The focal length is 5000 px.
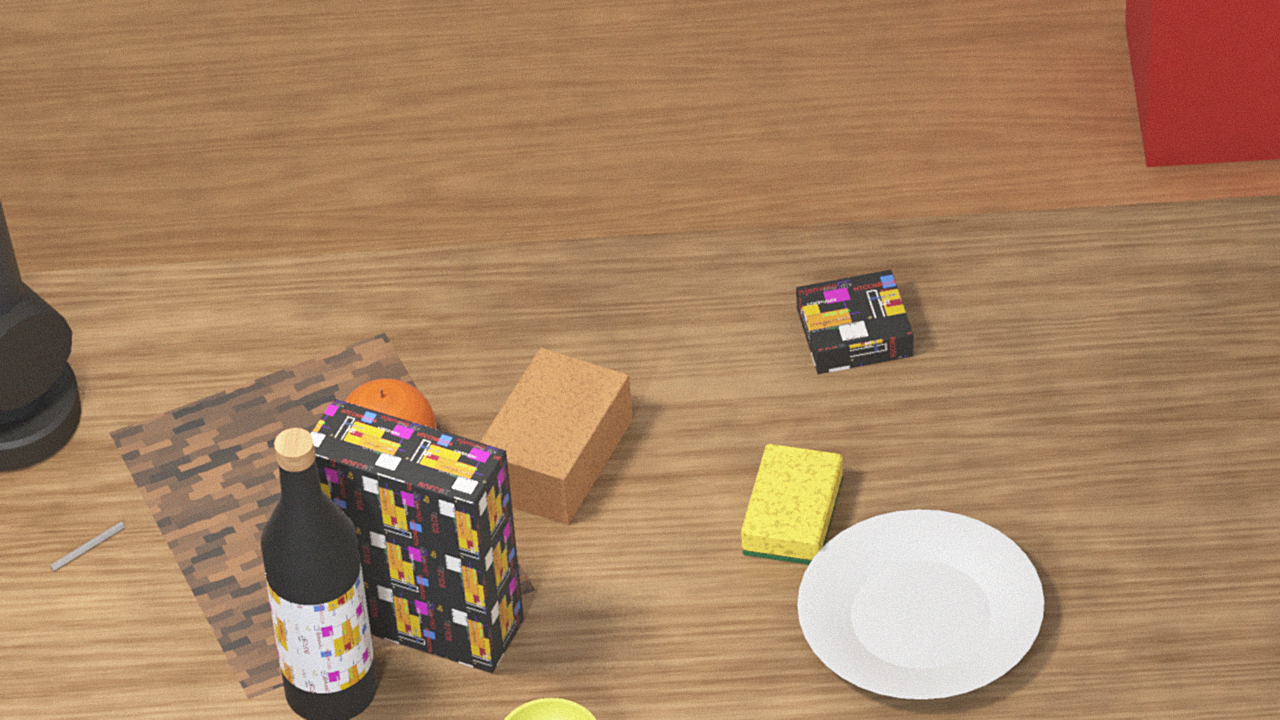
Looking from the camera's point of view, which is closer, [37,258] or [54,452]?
[54,452]

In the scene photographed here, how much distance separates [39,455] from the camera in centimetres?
425.0

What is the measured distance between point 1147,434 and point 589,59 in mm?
1752

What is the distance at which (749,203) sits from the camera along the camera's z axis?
18.633 ft

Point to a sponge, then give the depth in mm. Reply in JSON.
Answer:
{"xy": [792, 504], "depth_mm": 4147}

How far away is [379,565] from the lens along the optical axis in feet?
13.24

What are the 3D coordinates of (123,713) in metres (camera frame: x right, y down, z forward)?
(-0.421, 0.288, 4.071)

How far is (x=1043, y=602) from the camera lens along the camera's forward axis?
4078 millimetres

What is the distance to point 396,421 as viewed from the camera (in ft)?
13.08

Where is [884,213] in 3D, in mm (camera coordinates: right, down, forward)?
(277, -166, 5658)

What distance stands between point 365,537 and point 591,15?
1.97 meters

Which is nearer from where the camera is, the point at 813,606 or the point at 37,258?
the point at 813,606

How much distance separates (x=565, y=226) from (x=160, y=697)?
1.67 meters

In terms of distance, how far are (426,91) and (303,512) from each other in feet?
6.50

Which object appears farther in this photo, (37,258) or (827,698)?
(37,258)

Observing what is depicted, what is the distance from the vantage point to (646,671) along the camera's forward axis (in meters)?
4.07

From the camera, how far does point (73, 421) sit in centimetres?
426.9

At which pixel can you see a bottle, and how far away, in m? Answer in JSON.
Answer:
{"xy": [316, 592], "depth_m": 3.931}

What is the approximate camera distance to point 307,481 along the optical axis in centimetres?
387.2
